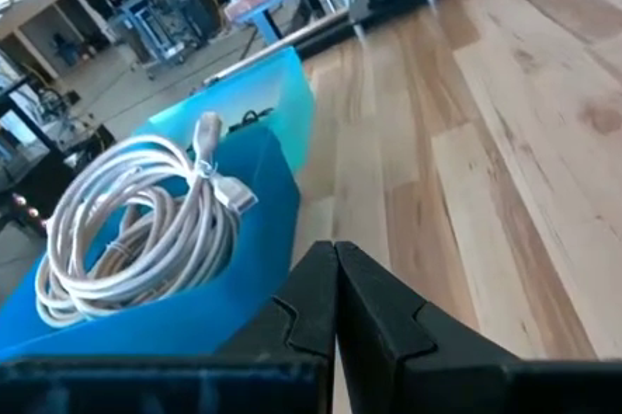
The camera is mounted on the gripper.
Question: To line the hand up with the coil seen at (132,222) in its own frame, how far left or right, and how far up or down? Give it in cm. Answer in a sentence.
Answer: To center the coil seen at (132,222) on the tool axis, the gripper moves 16.3 centimeters left and 11.5 centimeters down.

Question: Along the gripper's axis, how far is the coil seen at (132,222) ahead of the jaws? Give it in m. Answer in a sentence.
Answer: Counting only the direction the gripper points, the coil seen at (132,222) is ahead of the jaw tips by 0.289 meters.

